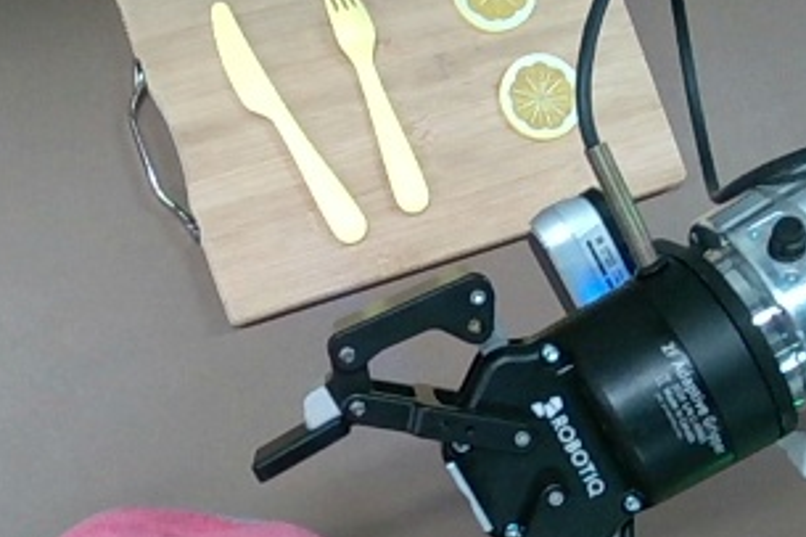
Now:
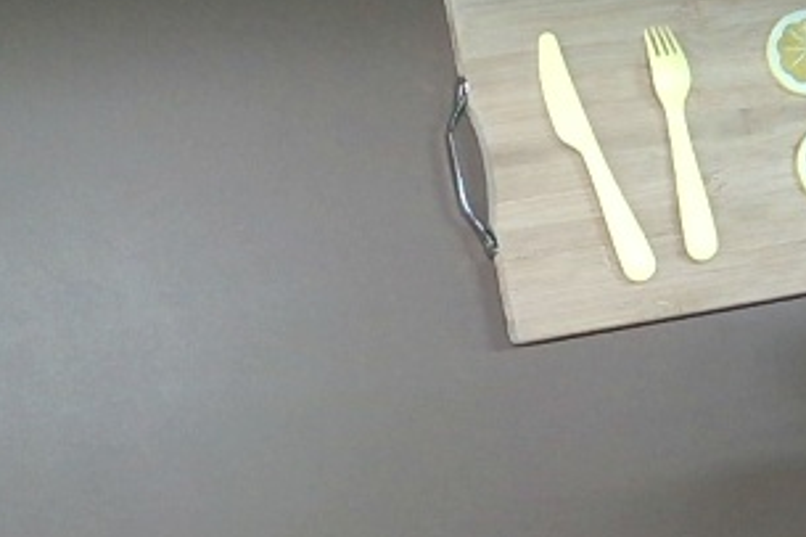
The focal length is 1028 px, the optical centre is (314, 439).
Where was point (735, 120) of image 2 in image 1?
[431, 66]
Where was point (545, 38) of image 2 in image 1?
[218, 8]
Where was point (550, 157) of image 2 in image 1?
[241, 128]
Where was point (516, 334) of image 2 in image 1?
[233, 315]
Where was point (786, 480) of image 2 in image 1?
hidden
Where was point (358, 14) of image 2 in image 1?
[17, 9]
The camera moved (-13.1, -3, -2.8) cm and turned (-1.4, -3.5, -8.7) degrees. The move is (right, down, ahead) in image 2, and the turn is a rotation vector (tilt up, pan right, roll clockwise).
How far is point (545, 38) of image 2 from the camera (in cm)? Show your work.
In image 1: (218, 8)
Lens distortion: small
Corrected for the turn = (218, 8) rotated by (1.4, 3.5, 8.7) degrees = (349, -26)
Parallax in x = 349 − 545 = -196 px
Pixels from centre = 349 − 314 = 35 px
Depth = (focal length × move right − pixels from centre × move ahead) ÷ parallax = (1028 × (-13.1) − 35 × (-2.8)) ÷ (-196) = (-13466.8 − (-98)) ÷ (-196) = -13368.8 ÷ (-196) = 68.2 cm
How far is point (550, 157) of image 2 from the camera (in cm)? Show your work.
In image 1: (241, 128)
Lens distortion: small
Corrected for the turn = (241, 128) rotated by (1.4, 3.5, 8.7) degrees = (353, 98)
Parallax in x = 353 − 550 = -197 px
Pixels from centre = 353 − 314 = 39 px
Depth = (focal length × move right − pixels from centre × move ahead) ÷ parallax = (1028 × (-13.1) − 39 × (-2.8)) ÷ (-197) = (-13466.8 − (-109.2)) ÷ (-197) = -13357.6 ÷ (-197) = 67.8 cm
